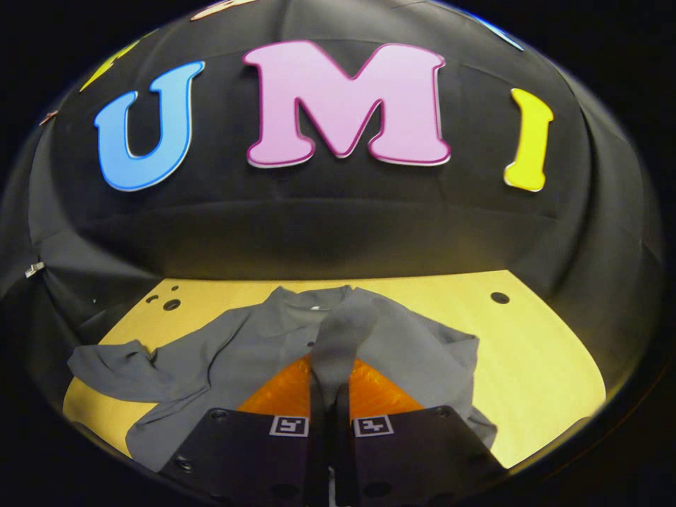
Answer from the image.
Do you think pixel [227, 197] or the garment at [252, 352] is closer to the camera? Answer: the garment at [252, 352]
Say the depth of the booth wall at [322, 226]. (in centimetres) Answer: approximately 47.0 centimetres
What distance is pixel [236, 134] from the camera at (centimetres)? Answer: approximately 32.4 centimetres
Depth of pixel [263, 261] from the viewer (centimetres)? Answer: approximately 53.2 centimetres
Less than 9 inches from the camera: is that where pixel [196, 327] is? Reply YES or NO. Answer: NO
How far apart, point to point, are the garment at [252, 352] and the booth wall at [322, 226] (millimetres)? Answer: approximately 316 millimetres
